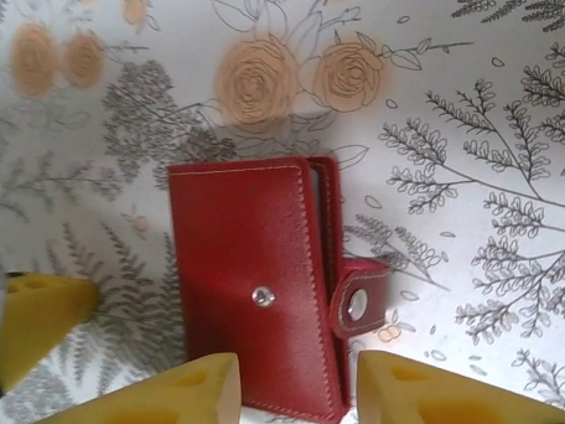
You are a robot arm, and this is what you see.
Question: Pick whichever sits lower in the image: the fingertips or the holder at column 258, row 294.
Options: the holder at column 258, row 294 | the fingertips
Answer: the fingertips

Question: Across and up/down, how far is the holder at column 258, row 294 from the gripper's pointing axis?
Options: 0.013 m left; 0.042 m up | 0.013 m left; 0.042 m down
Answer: 0.013 m left; 0.042 m down

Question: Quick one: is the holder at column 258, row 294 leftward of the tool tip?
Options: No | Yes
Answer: Yes

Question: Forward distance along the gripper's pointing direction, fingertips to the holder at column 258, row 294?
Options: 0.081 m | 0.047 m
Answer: 0.081 m

